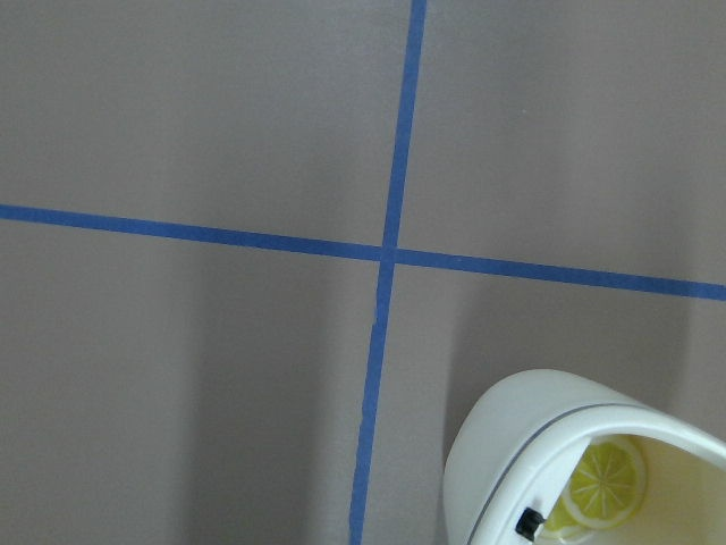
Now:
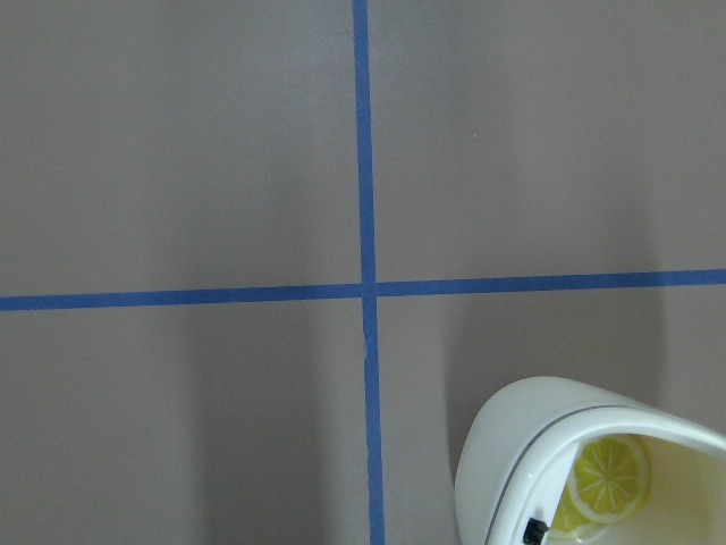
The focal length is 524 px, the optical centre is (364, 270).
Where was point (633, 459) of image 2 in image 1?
[632, 468]
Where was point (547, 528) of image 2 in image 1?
[543, 520]
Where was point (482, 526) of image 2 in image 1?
[473, 508]
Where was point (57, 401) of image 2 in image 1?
[57, 319]
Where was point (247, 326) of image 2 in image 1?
[259, 273]
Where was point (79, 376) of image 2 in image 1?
[83, 297]
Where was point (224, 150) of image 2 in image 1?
[260, 88]
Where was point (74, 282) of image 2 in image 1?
[89, 201]
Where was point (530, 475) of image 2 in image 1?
[532, 464]
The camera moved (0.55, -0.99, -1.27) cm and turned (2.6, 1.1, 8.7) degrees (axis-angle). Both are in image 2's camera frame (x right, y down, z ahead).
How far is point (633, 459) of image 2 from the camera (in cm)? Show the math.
In image 1: (632, 468)
Lens distortion: small
Corrected for the turn = (632, 468) rotated by (-2.6, -1.1, -8.7) degrees = (652, 451)
Parallax in x = 652 - 633 = 19 px
Pixels from centre = 652 - 364 = 288 px
Depth = (focal length * move right - pixels from centre * move ahead) / parallax = (524 * 0.55 - 288 * (-1.27)) / 19 = (288.2 - (-365.76)) / 19 = 653.96 / 19 = 34.4 cm
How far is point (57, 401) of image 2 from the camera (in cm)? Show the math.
In image 1: (57, 319)
Lens distortion: small
Corrected for the turn = (57, 319) rotated by (-2.6, -1.1, -8.7) degrees = (54, 391)
Parallax in y = 391 - 401 = -10 px
Pixels from centre = 391 - 270 = 121 px
Depth = (focal length * move down - pixels from centre * move ahead) / parallax = (524 * (-0.99) - 121 * (-1.27)) / (-10) = (-518.76 - (-153.67)) / (-10) = -365.09 / (-10) = 36.5 cm
